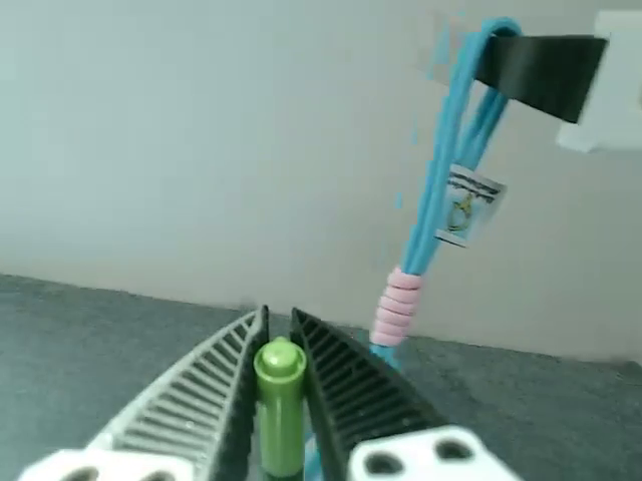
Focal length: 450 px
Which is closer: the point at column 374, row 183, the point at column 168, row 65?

The point at column 168, row 65.

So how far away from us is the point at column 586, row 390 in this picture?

640 mm.

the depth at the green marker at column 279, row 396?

109 mm.

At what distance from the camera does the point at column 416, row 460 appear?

72 mm.

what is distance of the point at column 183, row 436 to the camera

81 mm.

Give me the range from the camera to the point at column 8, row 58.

425 mm.

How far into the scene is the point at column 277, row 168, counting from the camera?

503 mm.

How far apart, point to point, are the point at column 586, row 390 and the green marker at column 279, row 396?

677 mm.

